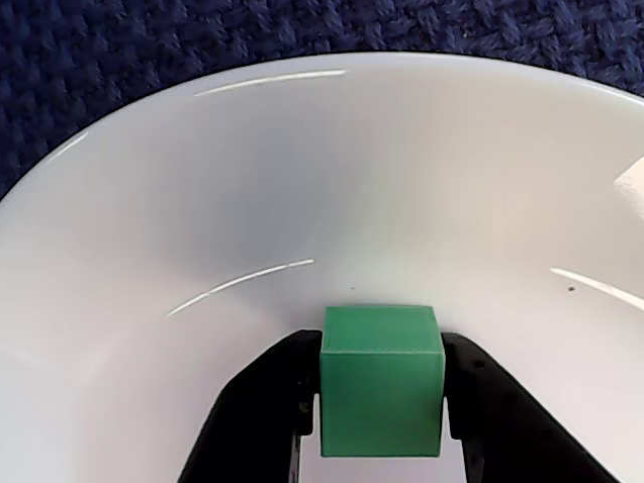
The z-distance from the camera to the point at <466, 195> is 95 millimeters.
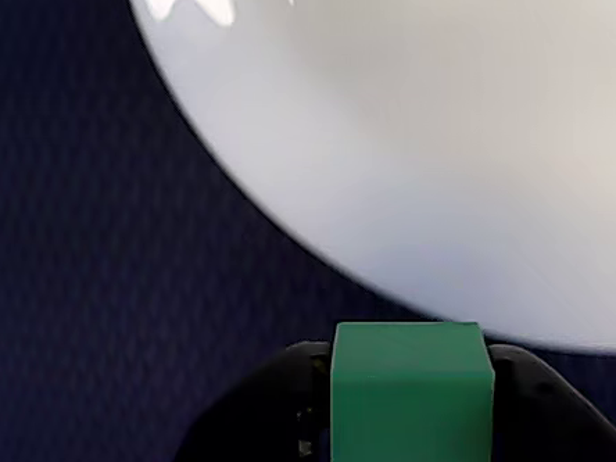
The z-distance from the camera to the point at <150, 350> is 249 millimeters.
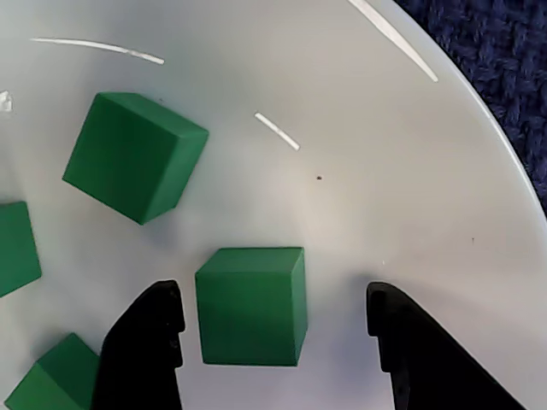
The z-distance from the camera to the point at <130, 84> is 109 millimeters.
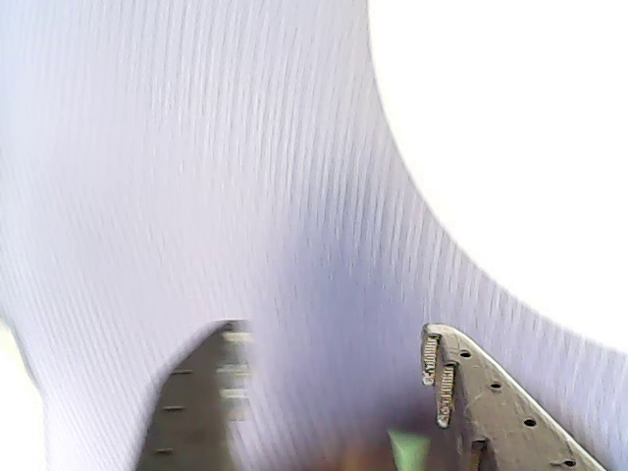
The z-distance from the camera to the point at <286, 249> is 228 millimeters.
